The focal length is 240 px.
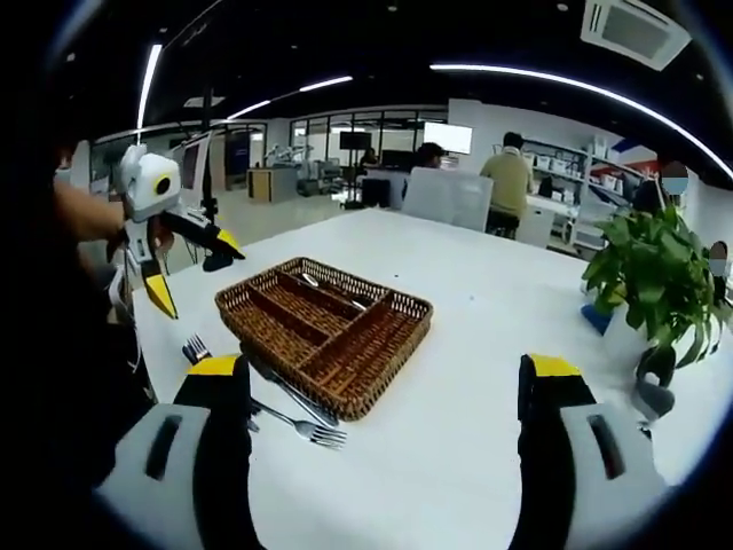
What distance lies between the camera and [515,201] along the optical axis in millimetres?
1991

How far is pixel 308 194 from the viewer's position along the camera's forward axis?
5.28m

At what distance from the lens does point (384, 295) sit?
458 millimetres

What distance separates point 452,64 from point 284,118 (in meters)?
4.47

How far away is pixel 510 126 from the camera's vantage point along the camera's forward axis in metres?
3.86

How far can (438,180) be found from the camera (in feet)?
3.88

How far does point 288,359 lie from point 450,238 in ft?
2.56

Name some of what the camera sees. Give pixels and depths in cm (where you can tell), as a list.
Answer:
- fork (299,426): 23.5 cm
- potted plant (647,270)
- tray (367,283): 49.9 cm

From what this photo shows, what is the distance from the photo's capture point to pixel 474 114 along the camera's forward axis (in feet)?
13.70

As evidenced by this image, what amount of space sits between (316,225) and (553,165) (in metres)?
4.81

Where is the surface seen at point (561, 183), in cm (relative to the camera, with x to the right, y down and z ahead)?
(363.1, -142.6, 365.2)

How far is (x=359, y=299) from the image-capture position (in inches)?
19.57

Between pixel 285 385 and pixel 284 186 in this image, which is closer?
pixel 285 385

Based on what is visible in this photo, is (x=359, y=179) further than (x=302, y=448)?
Yes

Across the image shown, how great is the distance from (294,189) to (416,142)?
2.93 m

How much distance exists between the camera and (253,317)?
0.42 m

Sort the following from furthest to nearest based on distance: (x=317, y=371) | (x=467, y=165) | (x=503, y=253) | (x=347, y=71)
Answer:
(x=467, y=165) > (x=347, y=71) > (x=503, y=253) > (x=317, y=371)

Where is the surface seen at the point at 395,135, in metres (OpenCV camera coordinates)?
(0.396, -2.802, 5.175)
